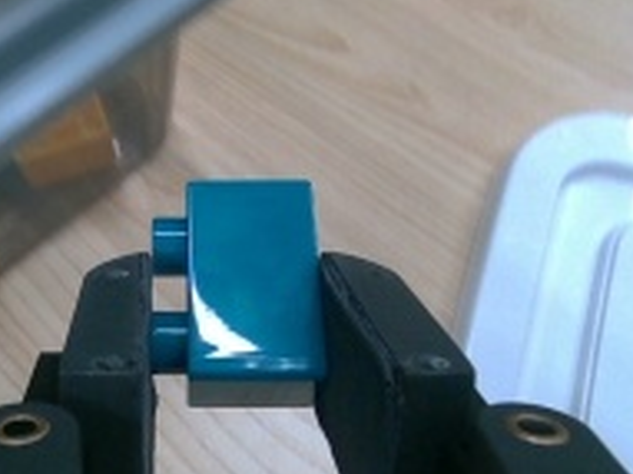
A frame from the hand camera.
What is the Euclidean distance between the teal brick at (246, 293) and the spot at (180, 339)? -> 10 mm.
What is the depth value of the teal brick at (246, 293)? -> 92 mm.
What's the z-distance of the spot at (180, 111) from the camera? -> 267 mm.
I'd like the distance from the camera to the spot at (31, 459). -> 59 mm.
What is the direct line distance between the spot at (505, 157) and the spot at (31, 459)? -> 237 mm.
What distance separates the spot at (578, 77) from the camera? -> 297 mm.
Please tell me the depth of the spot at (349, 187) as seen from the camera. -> 259 mm.
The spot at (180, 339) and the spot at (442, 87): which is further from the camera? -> The spot at (442, 87).
